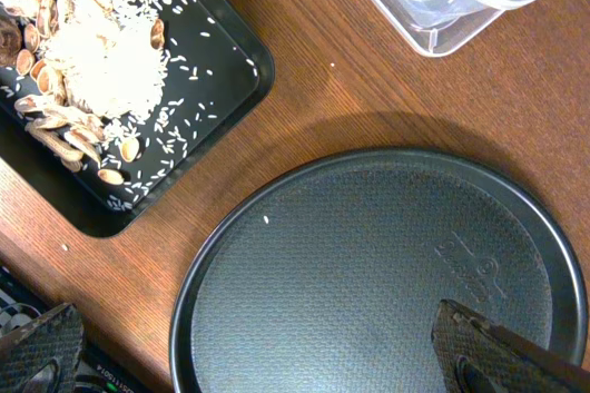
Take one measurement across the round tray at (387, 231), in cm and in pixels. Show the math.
True size ~ 33.6 cm
Edges: (189, 270), (579, 270)
Size in the image = 579 - 189 = 390 px
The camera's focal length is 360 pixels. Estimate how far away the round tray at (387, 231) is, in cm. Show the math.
Depth = focal length * true size / size in the image = 360 * 33.6 / 390 = 31.0 cm
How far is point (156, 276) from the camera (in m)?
0.320
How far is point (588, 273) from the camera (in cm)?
32.9
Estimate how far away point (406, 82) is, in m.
0.290
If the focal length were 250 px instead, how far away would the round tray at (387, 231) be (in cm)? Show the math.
Depth = focal length * true size / size in the image = 250 * 33.6 / 390 = 21.5 cm
